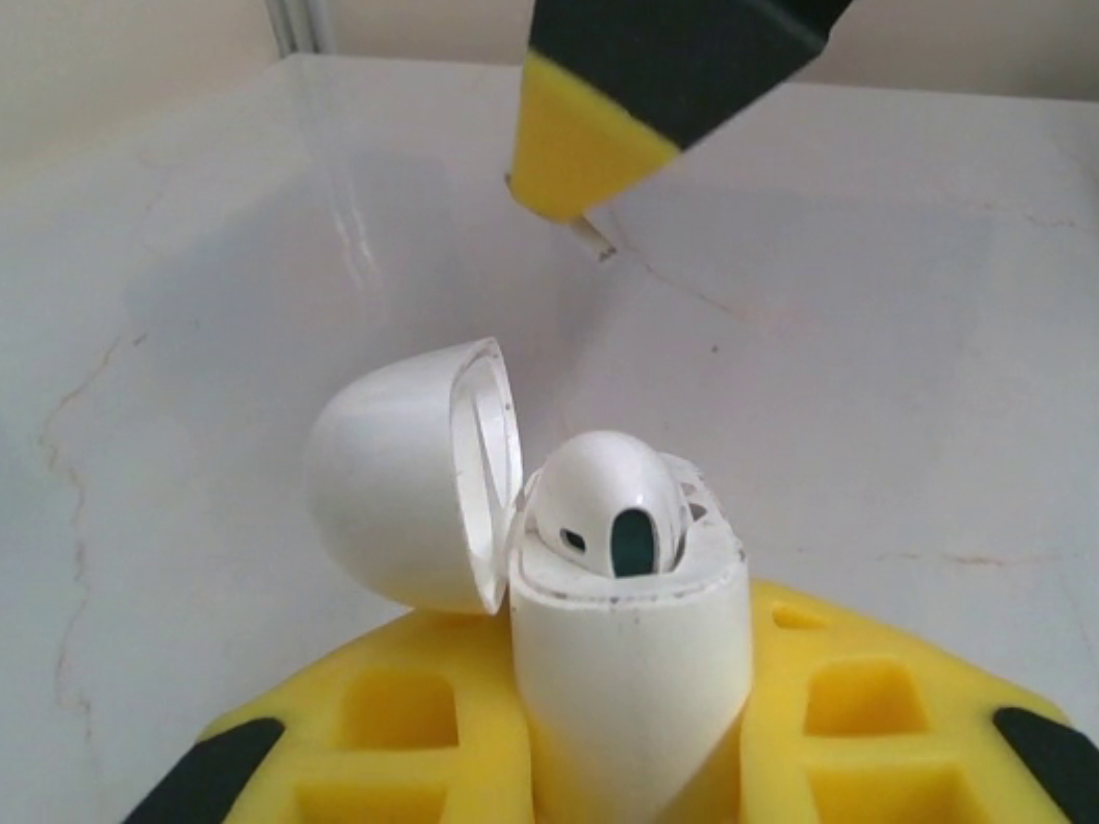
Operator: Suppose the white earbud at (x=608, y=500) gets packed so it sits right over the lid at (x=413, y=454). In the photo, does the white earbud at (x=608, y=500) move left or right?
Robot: left
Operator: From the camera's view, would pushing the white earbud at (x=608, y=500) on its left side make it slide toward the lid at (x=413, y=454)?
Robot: no
